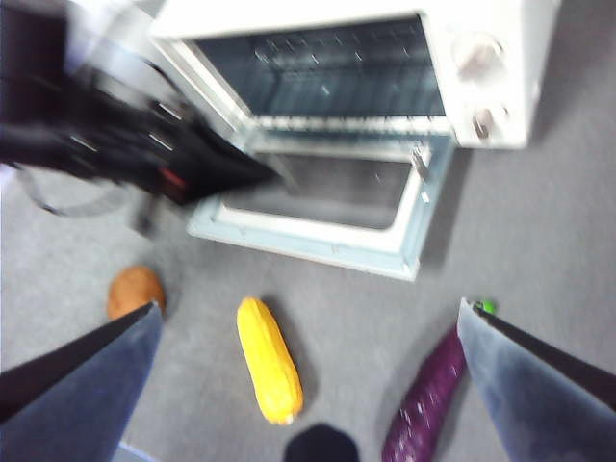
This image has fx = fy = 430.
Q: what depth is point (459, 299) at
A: about 16.2 inches
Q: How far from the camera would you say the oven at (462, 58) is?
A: about 13.4 inches
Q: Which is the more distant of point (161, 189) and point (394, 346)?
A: point (394, 346)
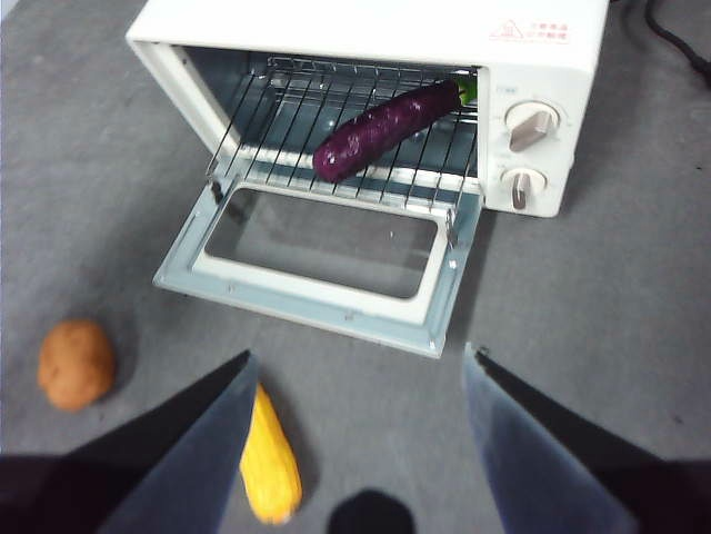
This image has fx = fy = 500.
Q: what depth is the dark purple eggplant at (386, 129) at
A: about 16.8 inches
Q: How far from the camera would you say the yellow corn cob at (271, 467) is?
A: about 15.7 inches
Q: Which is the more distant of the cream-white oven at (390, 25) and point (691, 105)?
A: point (691, 105)
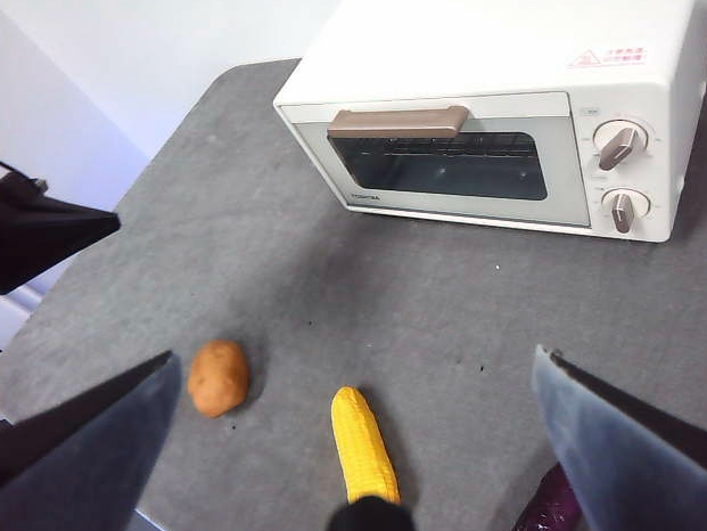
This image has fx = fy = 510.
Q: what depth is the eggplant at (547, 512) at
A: about 14.6 inches
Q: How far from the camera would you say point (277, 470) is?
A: about 20.3 inches
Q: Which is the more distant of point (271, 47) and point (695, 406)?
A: point (271, 47)
